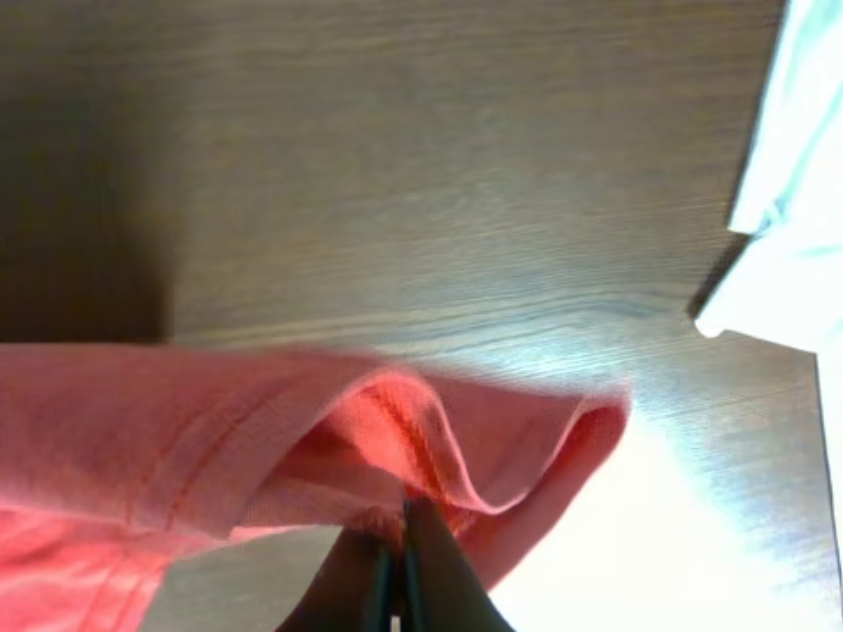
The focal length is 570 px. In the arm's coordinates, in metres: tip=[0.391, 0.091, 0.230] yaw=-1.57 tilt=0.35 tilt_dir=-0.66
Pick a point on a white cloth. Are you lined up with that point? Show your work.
White cloth: pixel (838, 288)
Spot straight below the gripper: (303, 310)
Error right in the image ≈ 0.366 m
Error up in the image ≈ 0.009 m
Image right, in the arm's axes = (cos(yaw), sin(yaw)) = (cos(-1.57), sin(-1.57)) = (0.001, -1.000)
Image up, in the arm's axes = (-sin(yaw), cos(yaw)) = (1.000, 0.001)
Move = error right × image right + error up × image up = 0.366 × (0.001, -1.000) + 0.009 × (1.000, 0.001) = (0.009, -0.366) m
Goal = tip + move = (0.391, 0.091) + (0.009, -0.366) = (0.400, -0.275) m
Distance to move = √(0.009² + (-0.366)²) = 0.366 m
Lined up (within 0.02 m)? 0.366 ≥ 0.02, so no
